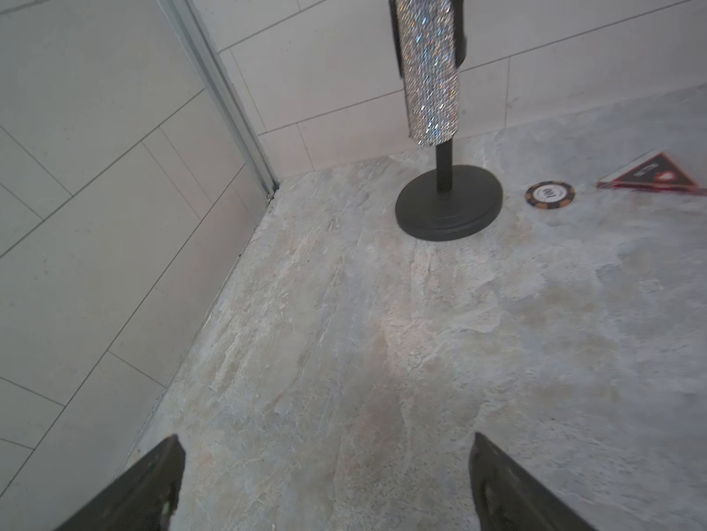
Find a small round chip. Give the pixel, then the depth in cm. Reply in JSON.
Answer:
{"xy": [550, 194], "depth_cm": 30.7}

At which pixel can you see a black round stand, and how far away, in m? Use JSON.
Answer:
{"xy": [447, 202], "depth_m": 0.331}

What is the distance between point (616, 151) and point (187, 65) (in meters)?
0.520

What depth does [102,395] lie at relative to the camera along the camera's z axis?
0.933 ft

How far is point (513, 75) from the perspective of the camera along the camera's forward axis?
15.95 inches

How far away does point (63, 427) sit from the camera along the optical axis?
255mm

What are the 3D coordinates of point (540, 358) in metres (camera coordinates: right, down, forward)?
(0.128, 0.061, 0.215)

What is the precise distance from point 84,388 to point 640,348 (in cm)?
46.2

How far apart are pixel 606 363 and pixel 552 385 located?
3.6 centimetres

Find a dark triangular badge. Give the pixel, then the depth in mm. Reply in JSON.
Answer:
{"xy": [650, 176], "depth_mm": 289}

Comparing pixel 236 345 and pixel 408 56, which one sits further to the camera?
pixel 236 345

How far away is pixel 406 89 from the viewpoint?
0.800 ft

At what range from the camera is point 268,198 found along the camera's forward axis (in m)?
0.534

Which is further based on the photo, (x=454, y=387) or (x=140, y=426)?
(x=140, y=426)

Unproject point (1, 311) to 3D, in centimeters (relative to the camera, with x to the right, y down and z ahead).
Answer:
(-29.8, 3.6, 22.5)

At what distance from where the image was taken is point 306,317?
300mm

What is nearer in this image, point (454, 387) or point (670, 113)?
point (454, 387)

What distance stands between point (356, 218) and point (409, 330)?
17.1cm

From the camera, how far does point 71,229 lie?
0.894ft

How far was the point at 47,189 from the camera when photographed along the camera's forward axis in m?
0.257
